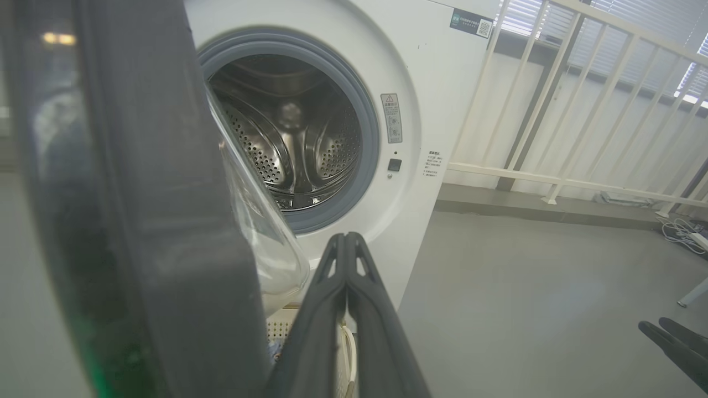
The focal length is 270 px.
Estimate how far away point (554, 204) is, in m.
1.57
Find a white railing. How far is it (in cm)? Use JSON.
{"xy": [652, 156], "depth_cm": 150.3}
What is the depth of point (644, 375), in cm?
69.8
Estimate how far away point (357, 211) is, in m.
0.51
